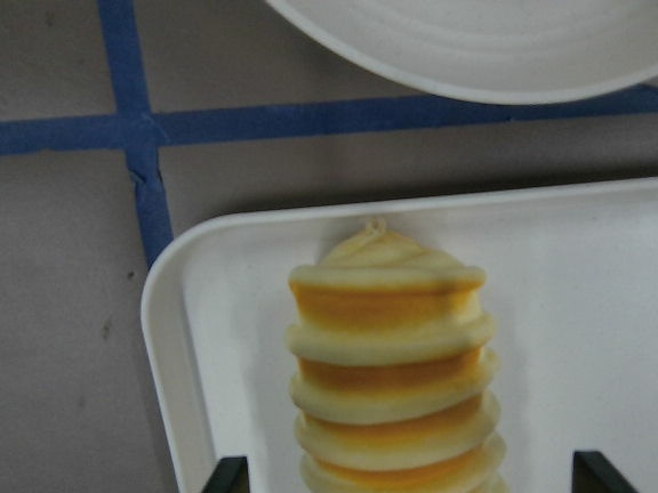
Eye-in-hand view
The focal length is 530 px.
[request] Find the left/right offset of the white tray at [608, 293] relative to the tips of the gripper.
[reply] right: 7.2 centimeters
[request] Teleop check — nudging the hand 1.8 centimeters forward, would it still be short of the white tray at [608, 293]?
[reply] yes
